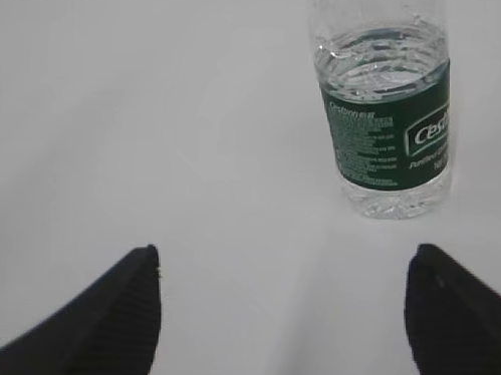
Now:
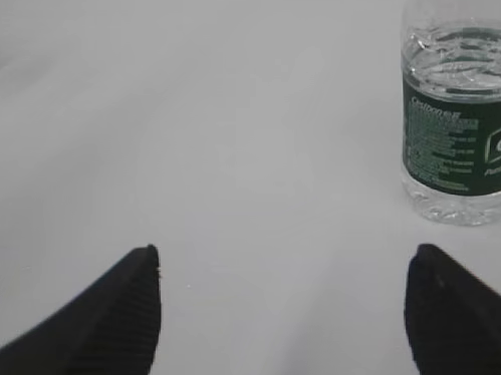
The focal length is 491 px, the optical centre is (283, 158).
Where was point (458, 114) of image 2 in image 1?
[372, 114]
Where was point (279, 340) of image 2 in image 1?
[232, 360]
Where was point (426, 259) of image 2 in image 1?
on the gripper
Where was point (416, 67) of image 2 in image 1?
[331, 75]
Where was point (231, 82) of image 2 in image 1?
[169, 107]
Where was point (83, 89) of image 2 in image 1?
[20, 132]
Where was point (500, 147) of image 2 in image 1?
[418, 140]
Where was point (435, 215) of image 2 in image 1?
[373, 212]
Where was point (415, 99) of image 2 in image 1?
[332, 104]
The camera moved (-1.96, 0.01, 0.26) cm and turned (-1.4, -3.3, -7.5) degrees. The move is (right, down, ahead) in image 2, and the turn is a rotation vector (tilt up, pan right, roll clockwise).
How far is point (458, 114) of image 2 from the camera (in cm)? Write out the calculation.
Same point in image 1: (372, 114)
Lens distortion: small
With the camera's turn undone = (372, 114) rotated by (1.4, 3.3, 7.5) degrees = (408, 115)
Shift in x = 408 - 458 = -50 px
Pixels from centre = 408 - 283 = 125 px
Depth = (focal length * move right - pixels from centre * move ahead) / shift = (491 * (-1.96) - 125 * 0.26) / (-50) = (-962.36 - 32.5) / (-50) = -994.86 / (-50) = 19.9 cm
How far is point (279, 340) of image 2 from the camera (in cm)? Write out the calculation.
Same point in image 1: (232, 360)
Lens distortion: small
With the camera's turn undone = (232, 360) rotated by (1.4, 3.3, 7.5) degrees = (236, 339)
Shift in x = 236 - 279 = -43 px
Pixels from centre = 236 - 283 = -47 px
Depth = (focal length * move right - pixels from centre * move ahead) / shift = (491 * (-1.96) - (-47) * 0.26) / (-43) = (-962.36 - (-12.22)) / (-43) = -950.14 / (-43) = 22.1 cm
